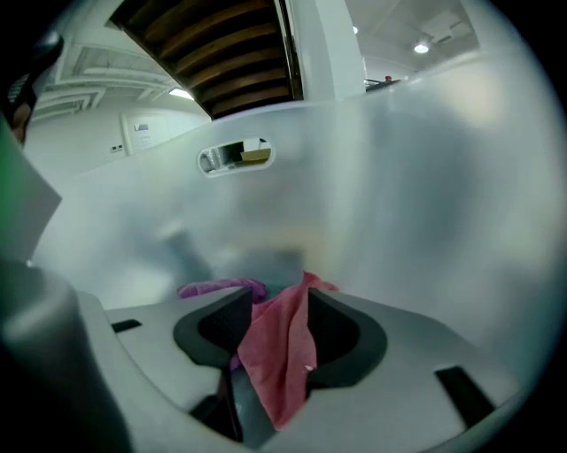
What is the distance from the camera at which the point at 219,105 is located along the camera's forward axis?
4.869 feet

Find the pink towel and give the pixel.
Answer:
[278, 353]

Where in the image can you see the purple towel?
(205, 287)

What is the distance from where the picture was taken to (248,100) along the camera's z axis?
1439 mm
